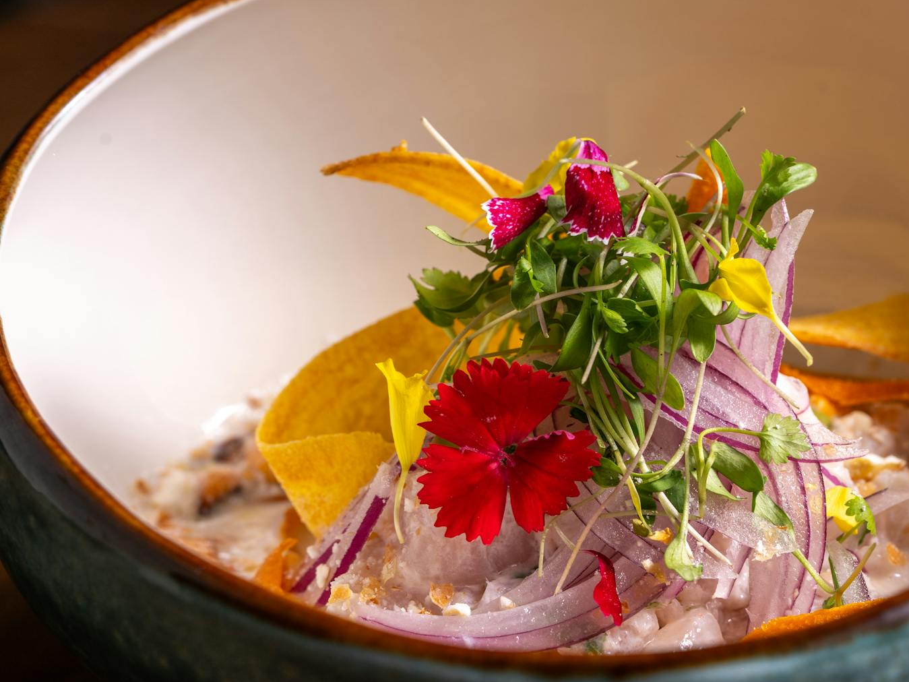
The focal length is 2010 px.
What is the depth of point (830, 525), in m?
0.33
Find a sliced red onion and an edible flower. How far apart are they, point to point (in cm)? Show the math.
Sliced red onion: at (529, 617), depth ≈ 30.3 cm
Edible flower: at (500, 451), depth ≈ 30.1 cm
Difference across the image ≈ 2.6 cm
Depth difference = 30.3 - 30.1 = 0.2 cm
Total distance = √(difference across the image² + depth difference²) = √(2.6² + 0.2²) = 2.6 cm
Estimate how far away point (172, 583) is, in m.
0.26
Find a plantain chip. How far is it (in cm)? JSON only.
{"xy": [341, 416], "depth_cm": 36.9}
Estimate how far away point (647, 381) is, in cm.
30.7
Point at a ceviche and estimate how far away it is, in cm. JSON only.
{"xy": [602, 424], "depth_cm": 30.7}
